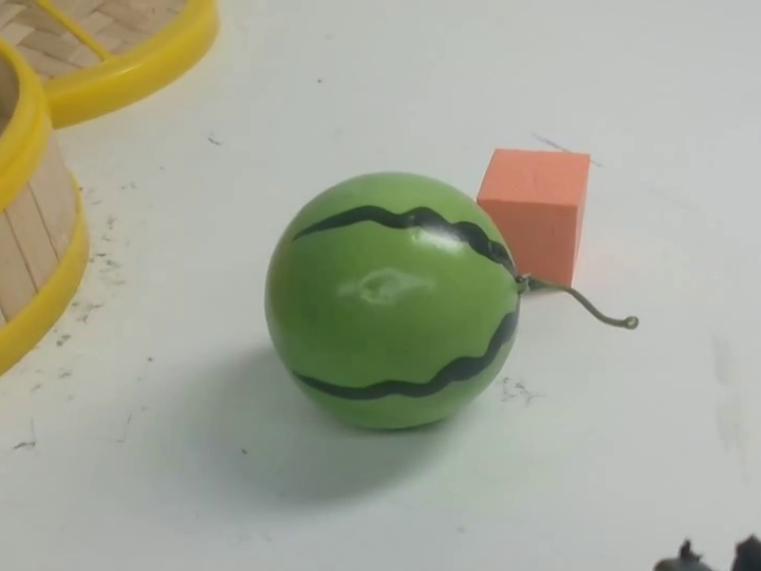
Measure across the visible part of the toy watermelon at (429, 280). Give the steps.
Physical span ≈ 6.8 cm
Edges: (377, 172), (483, 390)
Apparent span = √((483 − 377)² + (390 − 172)²) = 242 px
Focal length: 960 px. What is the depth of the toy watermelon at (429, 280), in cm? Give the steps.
Distance from the camera = focal length × physical span ÷ apparent span = 960 × 6.8 ÷ 242 = 27.0 cm
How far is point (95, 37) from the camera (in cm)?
47.9
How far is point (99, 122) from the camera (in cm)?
46.4
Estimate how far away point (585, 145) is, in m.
0.401
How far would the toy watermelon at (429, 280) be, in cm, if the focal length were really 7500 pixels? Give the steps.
Distance from the camera = focal length × physical span ÷ apparent span = 7500 × 6.8 ÷ 242 = 210.7 cm
